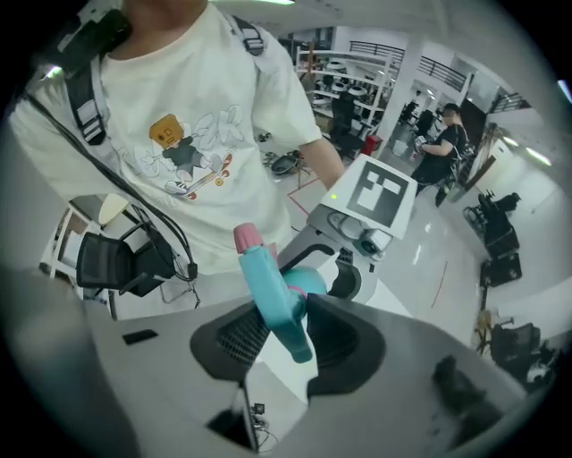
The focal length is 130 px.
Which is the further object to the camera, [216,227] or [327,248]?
[216,227]

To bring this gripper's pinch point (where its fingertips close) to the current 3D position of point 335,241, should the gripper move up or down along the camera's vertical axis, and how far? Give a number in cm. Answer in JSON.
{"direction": "up", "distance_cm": 4.0}

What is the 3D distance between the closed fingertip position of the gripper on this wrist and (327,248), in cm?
7.2

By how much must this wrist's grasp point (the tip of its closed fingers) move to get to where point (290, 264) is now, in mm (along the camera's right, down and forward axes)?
(8, -13, 45)

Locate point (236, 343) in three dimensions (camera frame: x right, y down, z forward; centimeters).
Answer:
(-3.3, 7.1, 6.6)

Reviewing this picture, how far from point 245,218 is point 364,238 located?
25.5 cm

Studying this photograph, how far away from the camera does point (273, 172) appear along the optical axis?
215.3cm

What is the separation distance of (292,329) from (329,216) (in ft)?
0.363

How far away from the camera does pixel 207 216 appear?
23.8 cm

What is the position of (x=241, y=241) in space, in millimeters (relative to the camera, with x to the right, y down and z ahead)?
(-29, 7, 79)

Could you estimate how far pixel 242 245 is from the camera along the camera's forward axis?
3.07 inches

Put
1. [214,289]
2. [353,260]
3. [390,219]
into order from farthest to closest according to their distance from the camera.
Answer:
1. [214,289]
2. [353,260]
3. [390,219]

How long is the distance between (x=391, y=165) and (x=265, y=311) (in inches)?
136.22

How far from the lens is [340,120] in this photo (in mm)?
1831

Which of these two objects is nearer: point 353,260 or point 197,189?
point 353,260

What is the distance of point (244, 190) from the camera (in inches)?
10.51

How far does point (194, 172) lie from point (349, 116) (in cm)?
270.3

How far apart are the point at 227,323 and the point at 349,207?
12.8cm

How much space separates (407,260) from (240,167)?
2.158m

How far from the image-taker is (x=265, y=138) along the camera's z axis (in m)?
2.758

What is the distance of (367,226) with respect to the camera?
0.117m

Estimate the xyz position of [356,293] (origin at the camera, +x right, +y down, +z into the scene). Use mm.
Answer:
(76, 73, 136)

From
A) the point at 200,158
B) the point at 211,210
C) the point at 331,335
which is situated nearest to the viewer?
the point at 331,335

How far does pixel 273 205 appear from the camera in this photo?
367mm

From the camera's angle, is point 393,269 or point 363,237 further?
point 393,269

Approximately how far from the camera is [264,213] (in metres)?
0.346

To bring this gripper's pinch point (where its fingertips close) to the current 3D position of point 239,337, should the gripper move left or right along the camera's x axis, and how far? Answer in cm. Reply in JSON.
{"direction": "left", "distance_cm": 2.4}
